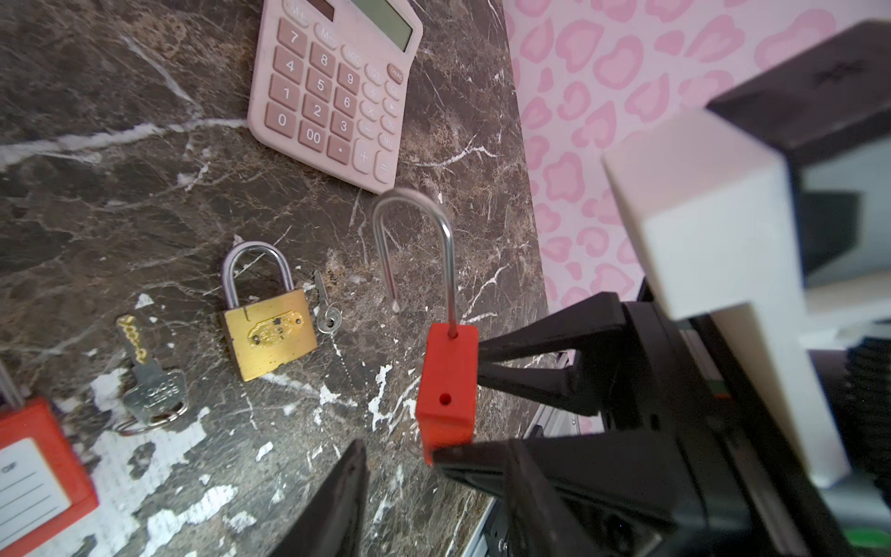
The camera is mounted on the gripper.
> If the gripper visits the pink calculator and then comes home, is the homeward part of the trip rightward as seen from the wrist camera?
Yes.
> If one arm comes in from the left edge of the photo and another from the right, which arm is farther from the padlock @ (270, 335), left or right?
Right.
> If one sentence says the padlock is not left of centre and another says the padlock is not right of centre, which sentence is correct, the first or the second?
The second.
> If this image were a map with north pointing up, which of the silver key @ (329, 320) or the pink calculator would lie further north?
The pink calculator.
